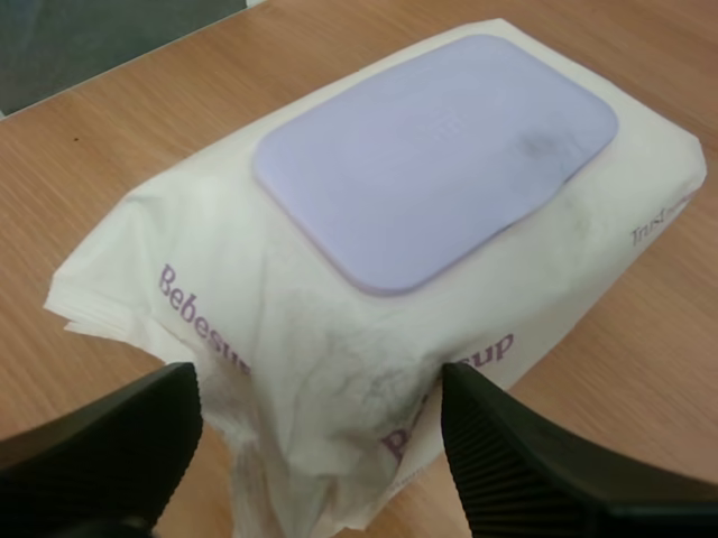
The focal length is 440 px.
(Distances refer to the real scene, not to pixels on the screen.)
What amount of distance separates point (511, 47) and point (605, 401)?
0.475ft

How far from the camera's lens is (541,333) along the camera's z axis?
0.135 metres

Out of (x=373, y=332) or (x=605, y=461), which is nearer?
(x=605, y=461)

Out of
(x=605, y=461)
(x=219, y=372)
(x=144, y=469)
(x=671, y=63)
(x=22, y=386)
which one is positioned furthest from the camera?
(x=671, y=63)

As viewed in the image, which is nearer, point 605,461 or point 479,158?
point 605,461

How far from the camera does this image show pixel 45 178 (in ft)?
0.705

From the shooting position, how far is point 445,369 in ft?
0.372

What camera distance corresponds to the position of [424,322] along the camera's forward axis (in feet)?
0.370

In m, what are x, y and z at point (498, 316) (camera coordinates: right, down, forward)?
(0.036, 0.013, 0.120)

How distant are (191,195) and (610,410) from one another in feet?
0.586

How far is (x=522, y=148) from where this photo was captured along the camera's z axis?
135 mm

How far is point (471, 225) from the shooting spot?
0.400 feet

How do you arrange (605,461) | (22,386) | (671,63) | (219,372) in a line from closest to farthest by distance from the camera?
1. (605,461)
2. (219,372)
3. (22,386)
4. (671,63)

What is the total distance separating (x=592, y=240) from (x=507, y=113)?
4.9cm

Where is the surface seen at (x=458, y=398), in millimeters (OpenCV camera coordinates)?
(22, 31, 105)

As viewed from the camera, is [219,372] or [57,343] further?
[57,343]

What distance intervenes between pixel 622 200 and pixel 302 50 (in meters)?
0.212

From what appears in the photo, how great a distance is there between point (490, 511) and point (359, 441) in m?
0.033

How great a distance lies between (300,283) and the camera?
4.53 inches

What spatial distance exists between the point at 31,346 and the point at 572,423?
22.0cm

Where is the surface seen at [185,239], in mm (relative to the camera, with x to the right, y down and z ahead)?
(-54, -9, 129)

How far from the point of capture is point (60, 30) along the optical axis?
0.725 feet

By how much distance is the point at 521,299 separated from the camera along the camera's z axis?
122 mm
